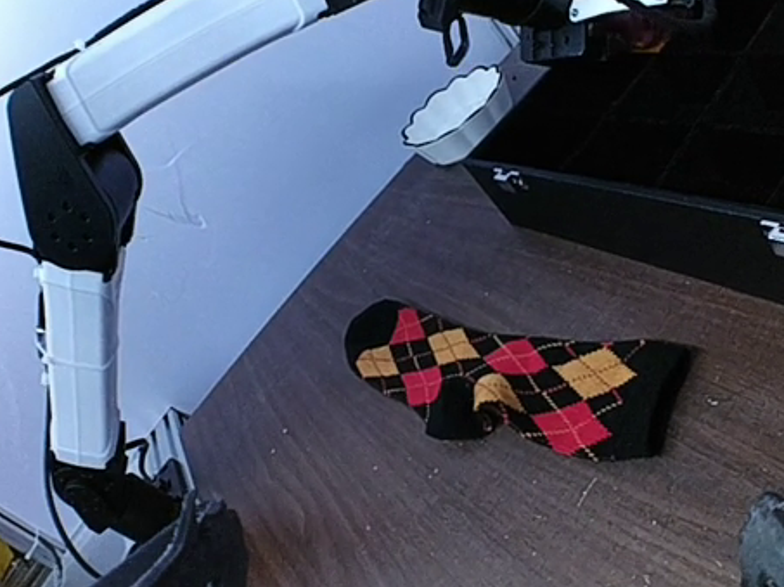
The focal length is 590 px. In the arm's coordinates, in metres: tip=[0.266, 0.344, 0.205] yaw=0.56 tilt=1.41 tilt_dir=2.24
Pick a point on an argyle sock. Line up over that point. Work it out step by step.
Argyle sock: at (594, 402)
Spot straight below the gripper: below the image
Offset right in the image ≈ -0.046 m
Offset up in the image ≈ 0.164 m
Image right, in the arm's axes = (cos(yaw), sin(yaw)) = (cos(0.56), sin(0.56)) = (0.847, 0.531)
Image up, in the arm's axes = (-sin(yaw), cos(yaw)) = (-0.531, 0.847)
Move = offset right × image right + offset up × image up = -0.046 × (0.847, 0.531) + 0.164 × (-0.531, 0.847) = (-0.126, 0.114) m
Target = tip + move = (0.266, 0.344) + (-0.126, 0.114) = (0.140, 0.458) m
Length of the move = √((-0.126)² + 0.114²) = 0.170 m
Lined up before moving (within 0.02 m)? 0.170 ≥ 0.02, so no
